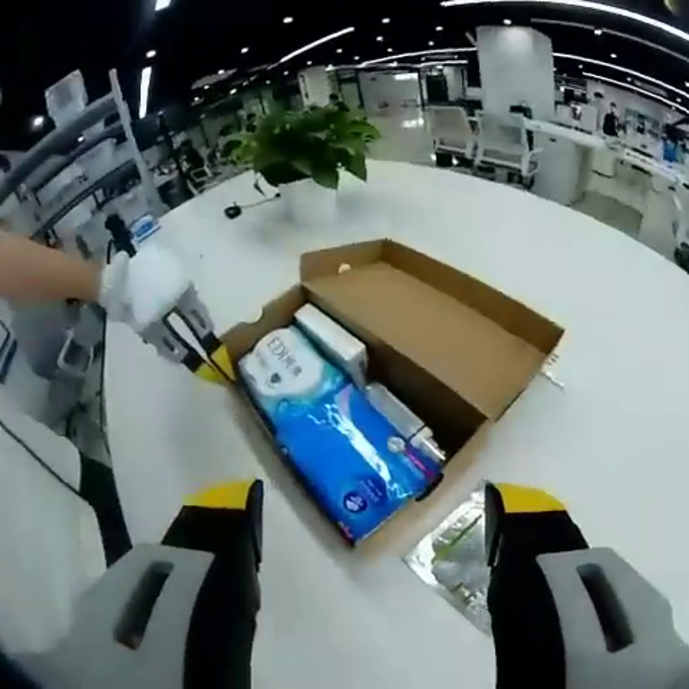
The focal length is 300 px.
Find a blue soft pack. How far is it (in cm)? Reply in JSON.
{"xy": [362, 472], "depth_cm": 24.0}
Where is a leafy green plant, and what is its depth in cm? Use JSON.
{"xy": [315, 142], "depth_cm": 54.0}
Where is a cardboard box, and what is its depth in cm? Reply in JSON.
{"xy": [458, 348], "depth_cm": 29.9}
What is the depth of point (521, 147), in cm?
194.0
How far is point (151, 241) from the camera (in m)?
0.995
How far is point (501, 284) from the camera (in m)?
0.467
